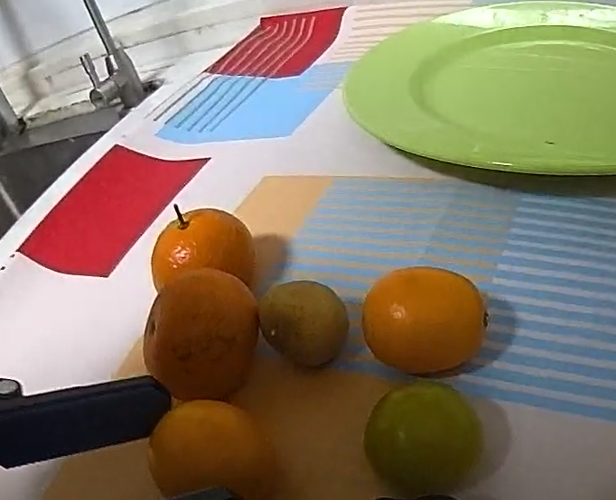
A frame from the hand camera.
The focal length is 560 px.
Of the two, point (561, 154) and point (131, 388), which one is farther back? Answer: Point (561, 154)
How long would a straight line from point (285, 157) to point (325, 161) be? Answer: About 26 mm
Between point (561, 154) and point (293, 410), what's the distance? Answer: About 140 mm
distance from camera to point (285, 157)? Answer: About 289 mm
